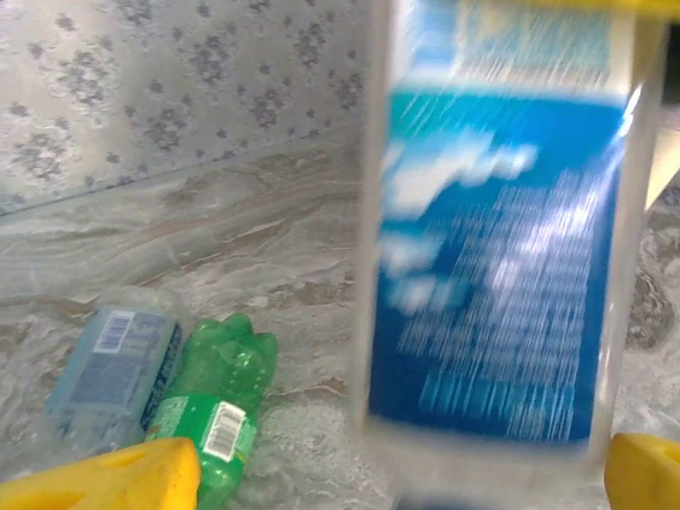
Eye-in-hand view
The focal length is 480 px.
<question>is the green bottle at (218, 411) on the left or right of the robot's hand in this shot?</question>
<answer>Left</answer>
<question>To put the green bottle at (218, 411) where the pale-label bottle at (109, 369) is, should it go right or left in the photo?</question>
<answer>Left</answer>
